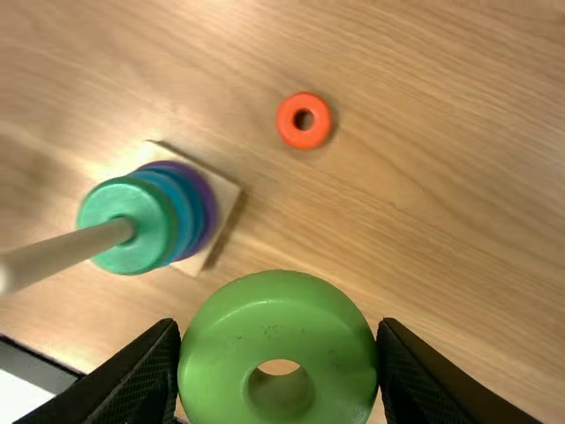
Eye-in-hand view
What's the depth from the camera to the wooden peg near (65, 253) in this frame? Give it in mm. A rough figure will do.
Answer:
approx. 138 mm
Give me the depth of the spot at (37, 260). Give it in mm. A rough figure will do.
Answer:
approx. 123 mm
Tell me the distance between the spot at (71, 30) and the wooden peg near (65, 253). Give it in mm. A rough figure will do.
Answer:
approx. 232 mm
